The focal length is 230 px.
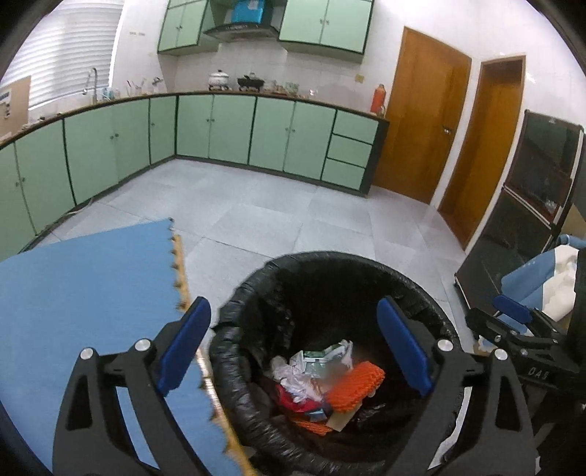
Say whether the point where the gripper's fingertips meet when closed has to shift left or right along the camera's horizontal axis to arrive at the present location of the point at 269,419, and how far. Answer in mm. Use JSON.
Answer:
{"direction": "left", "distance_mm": 22}

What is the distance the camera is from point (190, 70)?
6.788 feet

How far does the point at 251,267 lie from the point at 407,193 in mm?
2215

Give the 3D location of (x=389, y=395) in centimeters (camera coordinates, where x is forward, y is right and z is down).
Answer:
(31.6, 17.6, 28.7)

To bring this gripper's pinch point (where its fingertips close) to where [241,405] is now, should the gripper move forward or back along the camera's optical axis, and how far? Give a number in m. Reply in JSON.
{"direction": "forward", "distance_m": 0.025}

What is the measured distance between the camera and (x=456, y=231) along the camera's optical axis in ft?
6.147

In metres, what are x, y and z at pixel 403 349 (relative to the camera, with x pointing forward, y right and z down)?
(0.080, 0.046, 0.046)

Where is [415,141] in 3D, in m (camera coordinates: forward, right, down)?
(2.111, 1.364, -1.117)

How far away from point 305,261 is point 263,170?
1955 mm

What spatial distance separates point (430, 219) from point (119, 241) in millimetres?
2451

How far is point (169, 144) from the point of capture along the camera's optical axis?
2.040 m

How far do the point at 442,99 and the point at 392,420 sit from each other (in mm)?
2837

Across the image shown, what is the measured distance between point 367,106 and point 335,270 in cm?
235.4

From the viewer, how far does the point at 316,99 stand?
2.103 metres

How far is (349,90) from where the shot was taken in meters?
1.979

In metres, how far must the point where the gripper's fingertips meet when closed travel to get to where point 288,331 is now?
0.236

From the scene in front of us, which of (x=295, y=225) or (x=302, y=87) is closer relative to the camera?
(x=295, y=225)

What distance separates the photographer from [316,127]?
1.801 m

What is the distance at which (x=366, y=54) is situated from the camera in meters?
1.693

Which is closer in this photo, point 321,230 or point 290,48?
point 321,230

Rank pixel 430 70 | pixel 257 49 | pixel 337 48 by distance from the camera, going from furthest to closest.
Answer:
pixel 257 49, pixel 430 70, pixel 337 48

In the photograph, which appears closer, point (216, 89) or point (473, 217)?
point (473, 217)

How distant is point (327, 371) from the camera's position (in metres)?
0.387

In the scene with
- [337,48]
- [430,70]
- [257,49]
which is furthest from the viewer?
[257,49]

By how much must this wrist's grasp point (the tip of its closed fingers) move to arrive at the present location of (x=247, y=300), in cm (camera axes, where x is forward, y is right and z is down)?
(11.9, -5.4, 3.4)

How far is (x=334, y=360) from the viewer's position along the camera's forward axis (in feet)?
1.253

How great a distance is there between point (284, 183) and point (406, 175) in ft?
4.825
